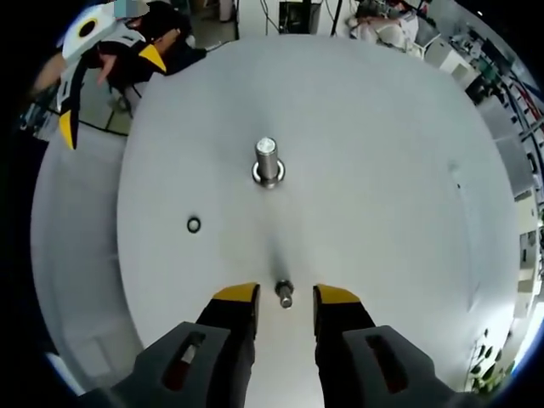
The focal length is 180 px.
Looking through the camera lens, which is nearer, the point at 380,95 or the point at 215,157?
the point at 215,157

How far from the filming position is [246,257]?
0.185m

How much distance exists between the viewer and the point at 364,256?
185 millimetres

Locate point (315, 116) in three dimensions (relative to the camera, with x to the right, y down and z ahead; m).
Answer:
(0.053, -0.131, 0.231)

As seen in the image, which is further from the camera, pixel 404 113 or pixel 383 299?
pixel 404 113

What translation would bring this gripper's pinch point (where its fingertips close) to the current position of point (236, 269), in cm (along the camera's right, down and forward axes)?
(-4.9, 0.5, 5.6)

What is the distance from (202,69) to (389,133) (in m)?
0.377

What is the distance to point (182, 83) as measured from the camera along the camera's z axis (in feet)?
0.847

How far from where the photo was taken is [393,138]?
22.6cm

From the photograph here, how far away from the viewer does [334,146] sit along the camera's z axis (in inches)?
8.59

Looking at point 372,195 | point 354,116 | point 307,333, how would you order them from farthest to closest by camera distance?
point 354,116, point 372,195, point 307,333

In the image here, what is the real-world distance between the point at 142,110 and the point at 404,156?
1.585ft

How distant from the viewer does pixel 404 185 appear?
0.206 metres

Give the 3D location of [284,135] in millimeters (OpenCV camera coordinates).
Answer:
(7, -94, 222)

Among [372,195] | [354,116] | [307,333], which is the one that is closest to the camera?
[307,333]

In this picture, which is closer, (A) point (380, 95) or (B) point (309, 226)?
(B) point (309, 226)

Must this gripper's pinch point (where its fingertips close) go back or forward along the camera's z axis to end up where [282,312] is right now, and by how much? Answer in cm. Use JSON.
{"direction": "forward", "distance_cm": 4.5}

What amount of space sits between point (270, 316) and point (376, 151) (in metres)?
0.248

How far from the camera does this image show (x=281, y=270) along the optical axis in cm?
18.2

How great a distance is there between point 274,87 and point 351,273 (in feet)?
0.946

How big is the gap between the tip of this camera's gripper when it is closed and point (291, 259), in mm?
61

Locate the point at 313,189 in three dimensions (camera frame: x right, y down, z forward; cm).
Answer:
(3.9, -2.1, 20.4)

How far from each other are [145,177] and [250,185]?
163 mm

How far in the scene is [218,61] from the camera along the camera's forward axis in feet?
0.899

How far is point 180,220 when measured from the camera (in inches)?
7.65

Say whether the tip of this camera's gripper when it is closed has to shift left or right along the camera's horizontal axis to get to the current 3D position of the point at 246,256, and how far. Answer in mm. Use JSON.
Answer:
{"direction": "left", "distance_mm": 38}

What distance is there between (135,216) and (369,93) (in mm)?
430
